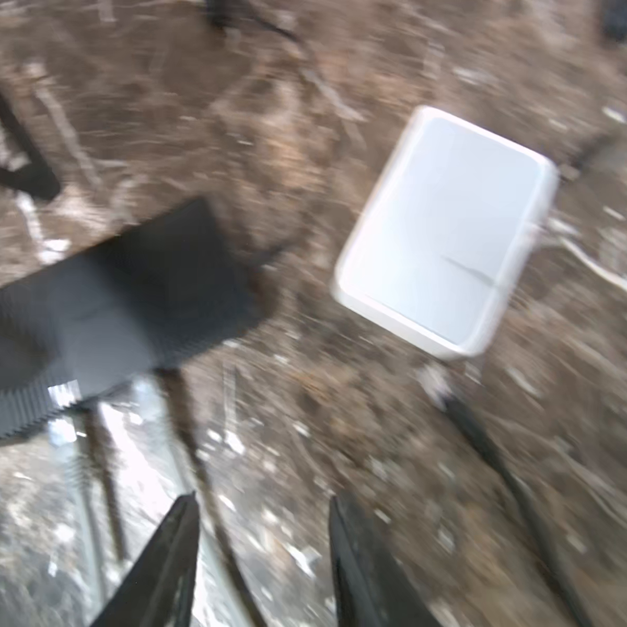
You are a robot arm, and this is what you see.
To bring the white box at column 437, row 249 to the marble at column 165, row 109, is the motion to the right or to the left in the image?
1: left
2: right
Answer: 1
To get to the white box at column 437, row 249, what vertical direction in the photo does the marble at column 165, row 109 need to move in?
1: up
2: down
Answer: 2
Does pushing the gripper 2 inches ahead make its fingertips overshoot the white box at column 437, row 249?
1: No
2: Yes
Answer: 1
